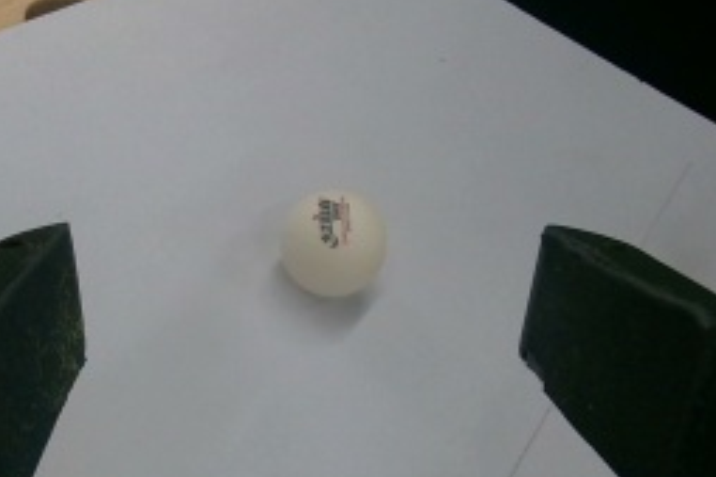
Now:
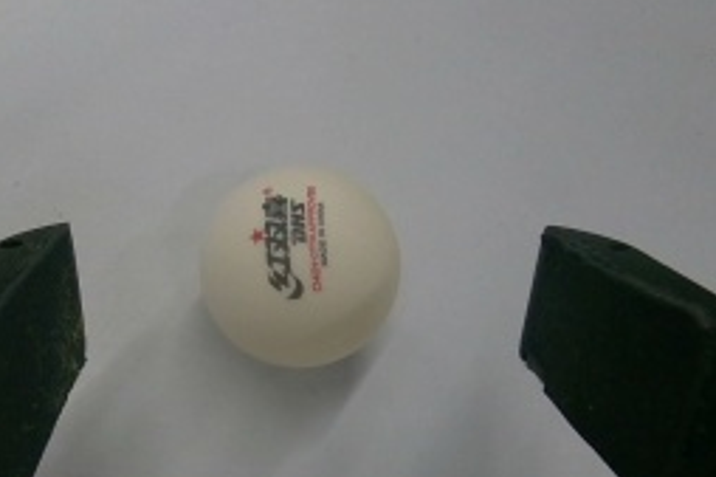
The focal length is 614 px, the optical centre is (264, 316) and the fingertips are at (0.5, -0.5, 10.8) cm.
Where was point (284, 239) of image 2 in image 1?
[329, 218]
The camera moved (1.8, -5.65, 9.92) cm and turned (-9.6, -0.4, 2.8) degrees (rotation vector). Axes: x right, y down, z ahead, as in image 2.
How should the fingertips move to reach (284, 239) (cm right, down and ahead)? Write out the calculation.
Same point in image 1: (329, 218)
Lens distortion: small
Without the rotation = (329, 218) rotated by (9.6, 0.4, -2.8) degrees = (329, 105)
Disparity in y = 105 - 239 = -134 px
Pixels from centre = 105 - 316 = -211 px
Depth = (focal length * move down - pixels from centre * move ahead) / disparity = (614 * (-5.65) - (-211) * 9.92) / (-134) = (-3469.1 - (-2093.12)) / (-134) = -1375.98 / (-134) = 10.3 cm
Right of the camera = (x - centre x) * depth / focal length = (284 - 264) * 10.3 / 614 = 0.3 cm
Down from the camera = (y - centre y) * depth / focal length = (239 - 316) * 10.3 / 614 = -1.3 cm
From the fingertips = (right, down, depth) - fingertips = (0.3, -1.3, 10.3) - (0.5, -0.5, 10.8) = (-0.2, -0.8, -0.5) cm
If I closed now, would that point be between the fingertips? yes
